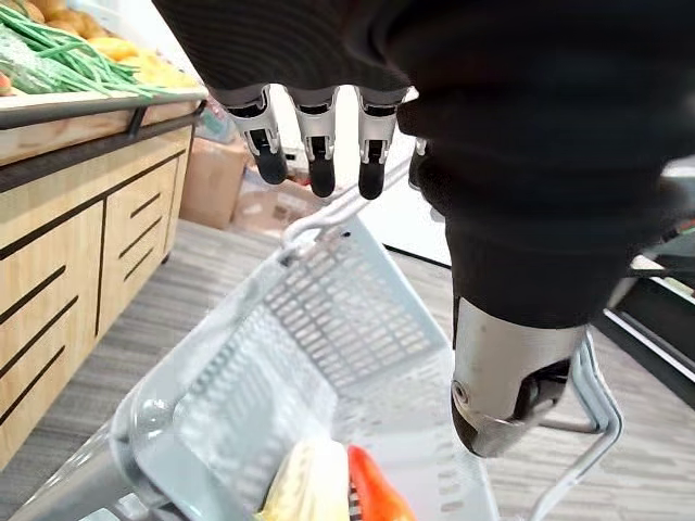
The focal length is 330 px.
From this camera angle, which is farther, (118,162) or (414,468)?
(118,162)

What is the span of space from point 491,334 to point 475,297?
0.049ft

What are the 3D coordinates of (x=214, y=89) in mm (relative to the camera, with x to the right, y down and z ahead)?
(-41, -53, 96)

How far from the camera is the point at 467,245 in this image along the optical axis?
0.264 feet

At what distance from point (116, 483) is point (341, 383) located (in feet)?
1.260

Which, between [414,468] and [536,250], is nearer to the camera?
[536,250]

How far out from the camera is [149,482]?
12.9 cm

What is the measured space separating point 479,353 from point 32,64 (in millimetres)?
601

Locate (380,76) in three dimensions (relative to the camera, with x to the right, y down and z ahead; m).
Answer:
(0.006, -0.049, 0.084)

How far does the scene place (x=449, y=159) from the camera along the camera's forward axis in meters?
0.067

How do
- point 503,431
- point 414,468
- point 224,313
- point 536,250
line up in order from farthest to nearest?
point 414,468
point 224,313
point 503,431
point 536,250

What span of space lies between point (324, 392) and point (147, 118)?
0.677 metres

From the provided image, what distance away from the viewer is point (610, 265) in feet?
0.238

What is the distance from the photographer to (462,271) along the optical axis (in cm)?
8.9

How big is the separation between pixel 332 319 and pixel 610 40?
44.4 cm

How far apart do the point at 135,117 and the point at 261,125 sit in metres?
0.652

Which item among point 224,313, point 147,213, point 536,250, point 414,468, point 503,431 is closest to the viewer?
point 536,250

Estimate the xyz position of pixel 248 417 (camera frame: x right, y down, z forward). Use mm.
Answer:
(-115, 156, 353)

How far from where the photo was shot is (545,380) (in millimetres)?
106

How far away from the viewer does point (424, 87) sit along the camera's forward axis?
6.1 centimetres

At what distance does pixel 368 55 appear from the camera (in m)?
0.064

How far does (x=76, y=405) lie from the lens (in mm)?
732

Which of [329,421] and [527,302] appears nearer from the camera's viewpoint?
[527,302]
